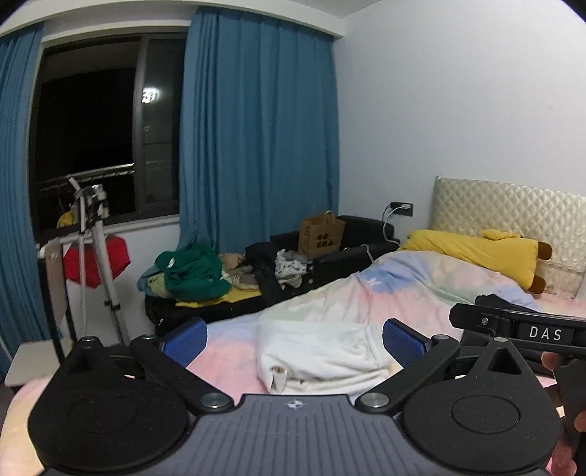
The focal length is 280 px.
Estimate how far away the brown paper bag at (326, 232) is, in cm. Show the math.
Physical size: about 39.2 cm
Edge pixels: (298, 242), (344, 227)
Size in the image = sqrt((344 - 298)^2 + (242 - 227)^2) = 48 px
Distance from the camera = focal length * physical size / size in the image = 280 * 39.2 / 48 = 228.7 cm
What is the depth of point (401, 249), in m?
1.602
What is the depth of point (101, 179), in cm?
176.5
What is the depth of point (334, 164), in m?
2.422
